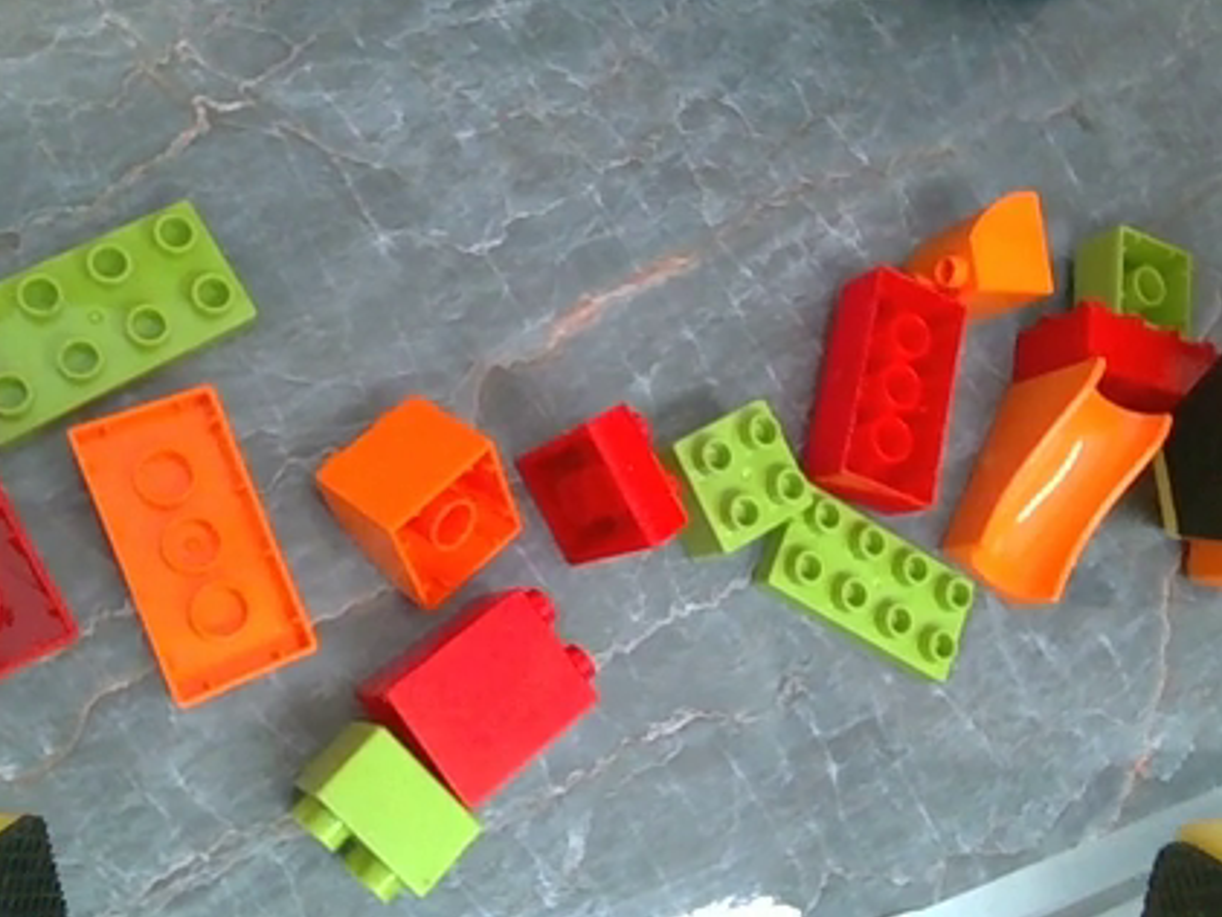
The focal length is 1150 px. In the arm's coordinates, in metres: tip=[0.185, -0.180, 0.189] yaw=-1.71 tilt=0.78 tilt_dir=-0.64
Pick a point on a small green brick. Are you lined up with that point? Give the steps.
Small green brick: at (384, 808)
Going straight down, the gripper lands at: (259, 766)
Gap right in the picture ≈ 0.021 m
Gap up in the picture ≈ -0.007 m
Picture right, in the arm's axes = (cos(yaw), sin(yaw)) = (cos(-1.71), sin(-1.71)) = (-0.139, -0.990)
Picture up, in the arm's axes = (-sin(yaw), cos(yaw)) = (0.990, -0.139)
Move = gap right · picture right + gap up · picture up = 0.021 · (-0.139, -0.990) + (-0.007) · (0.990, -0.139) = (-0.010, -0.020) m
New position = tip + move = (0.185, -0.180) + (-0.010, -0.020) = (0.175, -0.200) m
Distance to move = √((-0.010)² + (-0.020)²) = 0.022 m
Lined up (within 0.02 m)? 0.022 ≥ 0.02, so no
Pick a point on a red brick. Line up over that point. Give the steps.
Red brick: at (486, 692)
Going straight down, the gripper lands at: (259, 766)
Gap right in the picture ≈ 0.042 m
Gap up in the picture ≈ 0.016 m
Picture right, in the arm's axes = (cos(yaw), sin(yaw)) = (cos(-1.71), sin(-1.71)) = (-0.139, -0.990)
Picture up, in the arm's axes = (-sin(yaw), cos(yaw)) = (0.990, -0.139)
Move = gap right · picture right + gap up · picture up = 0.042 · (-0.139, -0.990) + 0.016 · (0.990, -0.139) = (0.010, -0.044) m
New position = tip + move = (0.185, -0.180) + (0.010, -0.044) = (0.195, -0.224) m
Distance to move = √(0.010² + (-0.044)²) = 0.045 m
Already lined up (within 0.02 m)? 0.045 ≥ 0.02, so no
